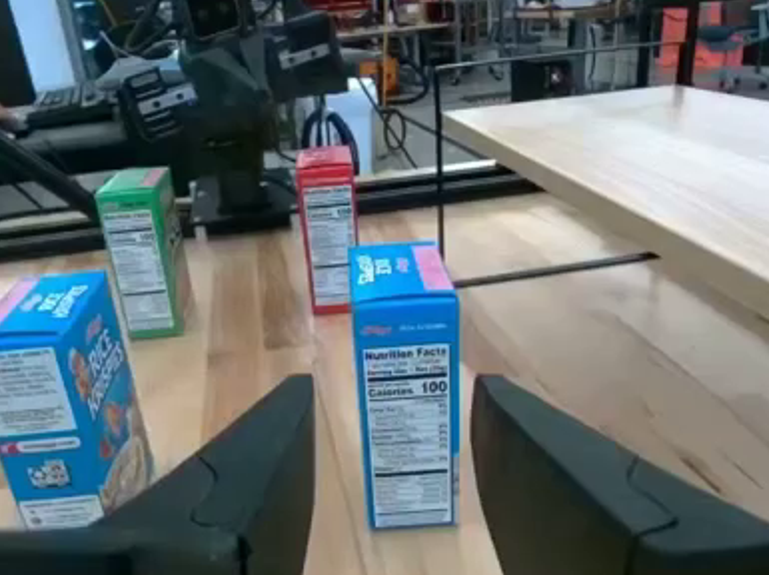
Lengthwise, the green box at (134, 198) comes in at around thirteen centimetres.
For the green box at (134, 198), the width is six centimetres.
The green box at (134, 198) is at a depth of forty-seven centimetres.
